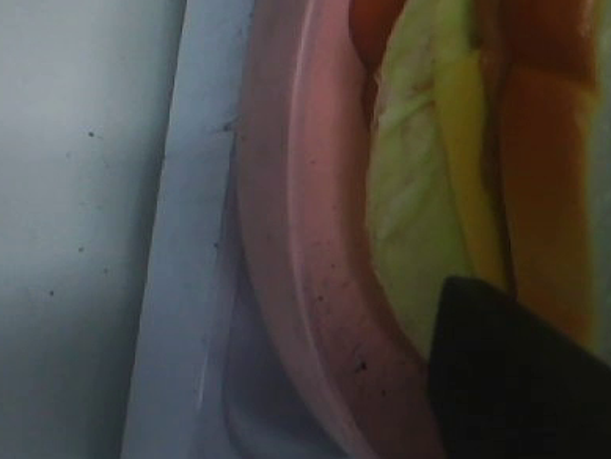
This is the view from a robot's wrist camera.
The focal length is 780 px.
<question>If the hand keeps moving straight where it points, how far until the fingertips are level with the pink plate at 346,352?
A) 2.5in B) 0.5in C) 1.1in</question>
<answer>A)</answer>
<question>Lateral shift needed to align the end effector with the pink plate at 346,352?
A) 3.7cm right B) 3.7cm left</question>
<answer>A)</answer>
